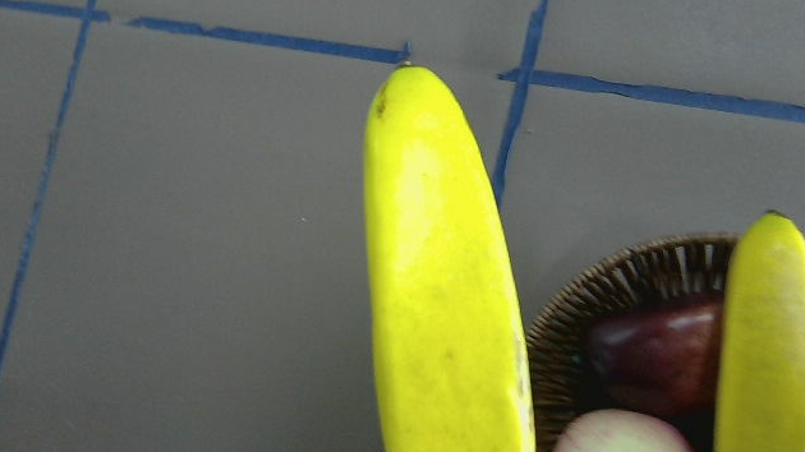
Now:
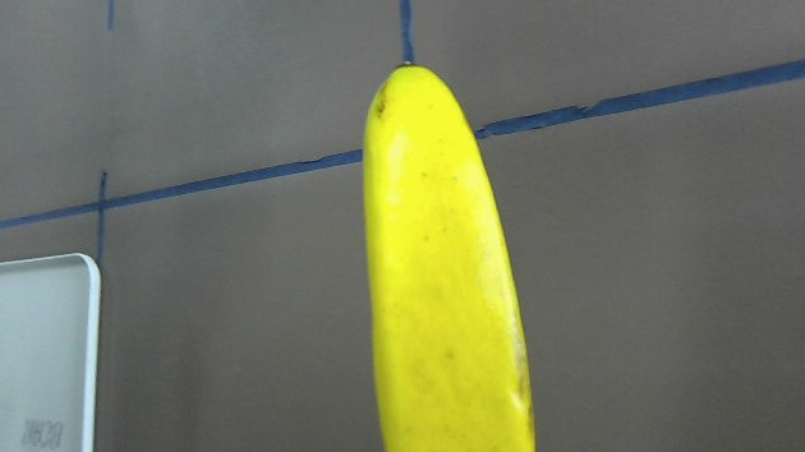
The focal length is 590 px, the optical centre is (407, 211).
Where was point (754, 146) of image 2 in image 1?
[289, 93]
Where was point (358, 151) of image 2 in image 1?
[49, 7]
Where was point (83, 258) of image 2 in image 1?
out of view
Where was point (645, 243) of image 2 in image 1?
[208, 140]
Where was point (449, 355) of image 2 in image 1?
moved
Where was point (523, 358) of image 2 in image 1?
moved
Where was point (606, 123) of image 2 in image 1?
[215, 45]
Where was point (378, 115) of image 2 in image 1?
moved
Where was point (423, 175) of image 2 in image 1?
moved
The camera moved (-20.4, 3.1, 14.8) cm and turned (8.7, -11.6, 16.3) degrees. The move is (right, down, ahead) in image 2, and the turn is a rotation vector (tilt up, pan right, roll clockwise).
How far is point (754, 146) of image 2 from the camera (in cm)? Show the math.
Same point in image 1: (289, 93)
Lens distortion: small
With the camera's turn undone = (289, 93) rotated by (-8.7, 11.6, -16.3) degrees = (395, 205)
Disparity in x = 395 - 754 = -359 px
Pixels from centre = 395 - 407 = -12 px
Depth = (focal length · move right - pixels from centre · move ahead) / disparity = (590 · (-20.4) - (-12) · 14.8) / (-359) = (-12036 - (-177.6)) / (-359) = -11858.4 / (-359) = 33.0 cm
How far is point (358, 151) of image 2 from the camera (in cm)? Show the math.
Same point in image 1: (49, 7)
Lens distortion: small
With the camera's turn undone = (49, 7) rotated by (-8.7, 11.6, -16.3) degrees = (177, 195)
Disparity in x = 177 - 358 = -181 px
Pixels from centre = 177 - 407 = -230 px
Depth = (focal length · move right - pixels from centre · move ahead) / disparity = (590 · (-20.4) - (-230) · 14.8) / (-181) = (-12036 - (-3404)) / (-181) = -8632 / (-181) = 47.7 cm
